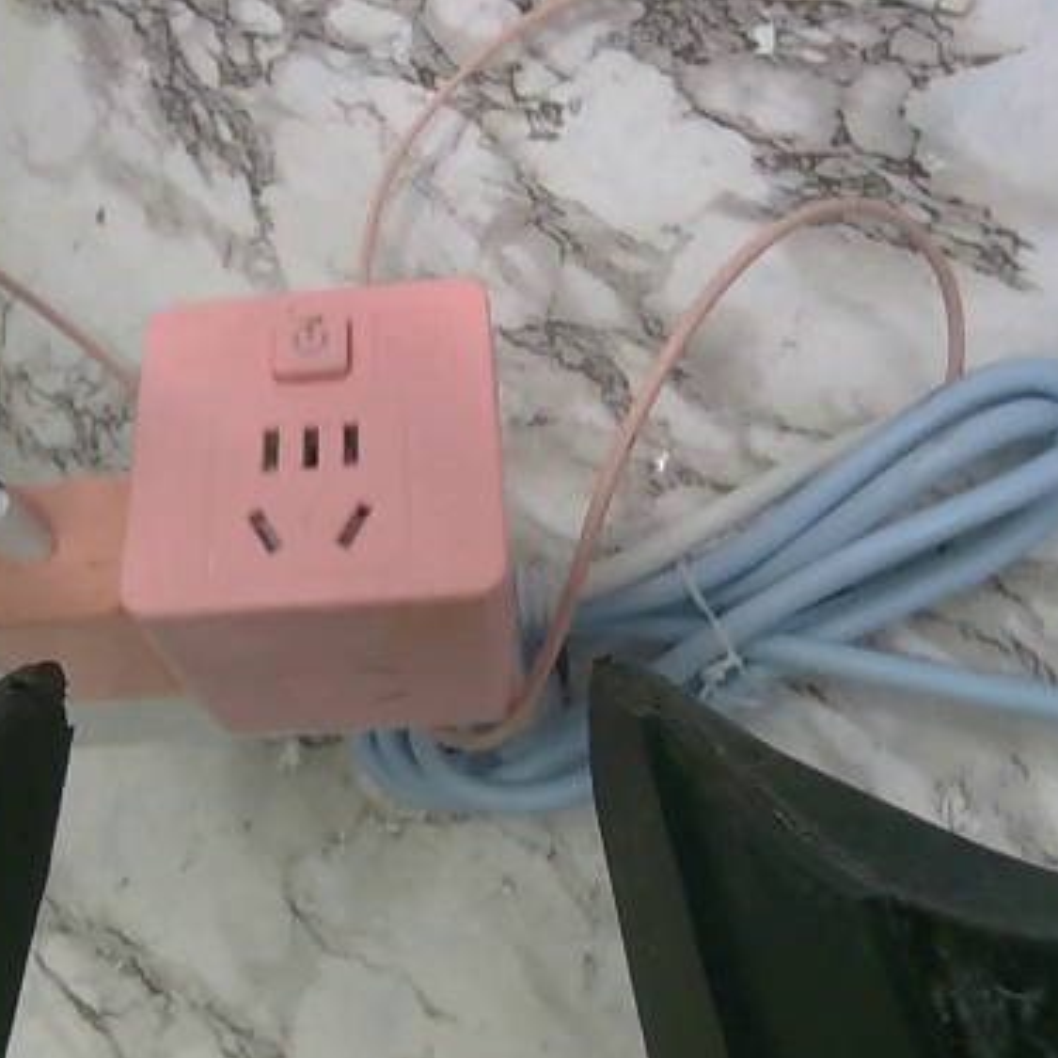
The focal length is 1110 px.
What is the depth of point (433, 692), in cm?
18.6
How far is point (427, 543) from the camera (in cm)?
16.1
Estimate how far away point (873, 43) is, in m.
0.27
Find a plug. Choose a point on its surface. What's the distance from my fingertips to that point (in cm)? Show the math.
Where the fingertips would meet: at (332, 692), depth ≈ 14.9 cm
Plug: at (320, 551), depth ≈ 16.3 cm
Ahead = object depth - fingertip depth = 16.3 - 14.9 = 1.4 cm
Right of the fingertips ≈ -0.2 cm
Down from the fingertips ≈ -1.9 cm
Distance = √(ahead² + right² + down²) = √(1.4² + (-0.2)² + (-1.9)²) = 2.4 cm
